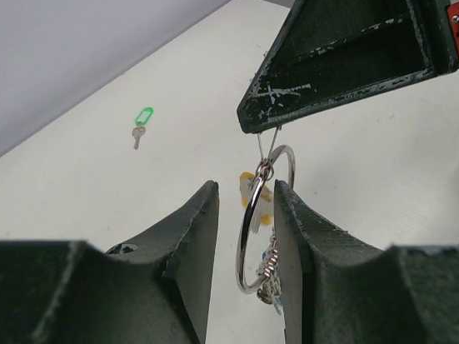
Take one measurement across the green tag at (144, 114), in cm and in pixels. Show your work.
Actual size ≈ 4.3 cm
Edges: (138, 125), (150, 107)
Size in the image = √((150 - 138)² + (125 - 107)²) = 22 px
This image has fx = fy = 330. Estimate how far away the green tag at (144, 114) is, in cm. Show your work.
Depth = focal length · actual size / size in the image = 330 · 4.3 / 22 = 64.5 cm
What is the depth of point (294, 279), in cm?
7.9
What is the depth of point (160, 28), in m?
0.787
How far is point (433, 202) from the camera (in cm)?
44.8
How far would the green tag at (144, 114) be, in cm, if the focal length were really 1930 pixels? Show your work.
Depth = focal length · actual size / size in the image = 1930 · 4.3 / 22 = 377.2 cm
